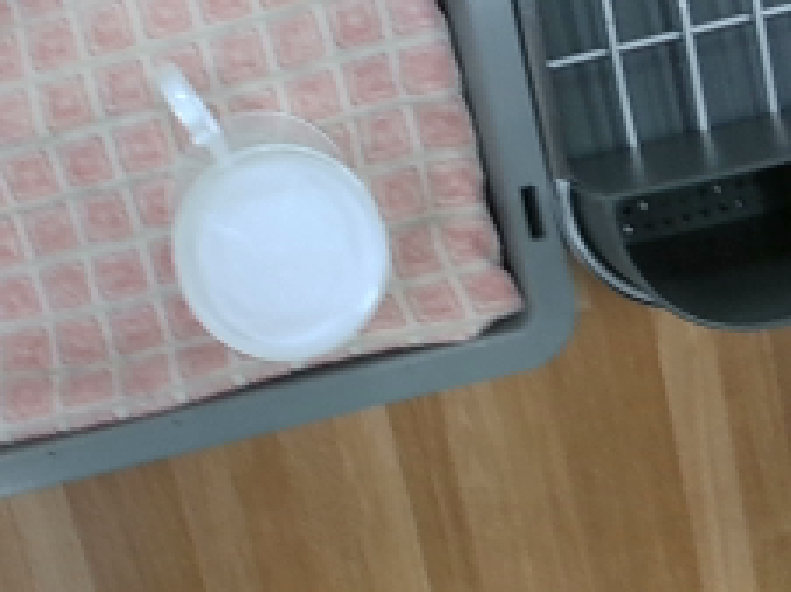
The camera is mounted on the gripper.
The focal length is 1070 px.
### The small white plastic cup near (278, 232) width? Round it.
0.06 metres

### Estimate depth: the small white plastic cup near (278, 232). Round it.
0.33 metres

